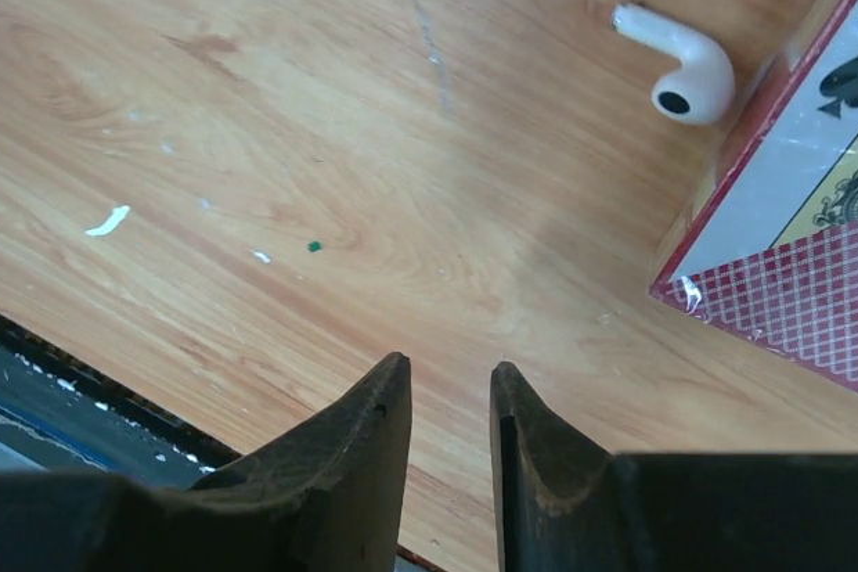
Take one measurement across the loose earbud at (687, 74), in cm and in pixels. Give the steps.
Real span ≈ 2.6 cm
Edges: (656, 13), (712, 122)
Span in the image = √((712 − 656)² + (122 − 13)²) = 123 px
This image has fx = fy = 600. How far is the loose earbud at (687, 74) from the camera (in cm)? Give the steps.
Depth = focal length × real span / span in the image = 600 × 2.6 / 123 = 12.7 cm
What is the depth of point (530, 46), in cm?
14.0
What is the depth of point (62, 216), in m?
0.240
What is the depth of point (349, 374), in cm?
23.5
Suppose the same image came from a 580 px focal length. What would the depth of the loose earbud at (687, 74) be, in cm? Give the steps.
Depth = focal length × real span / span in the image = 580 × 2.6 / 123 = 12.3 cm
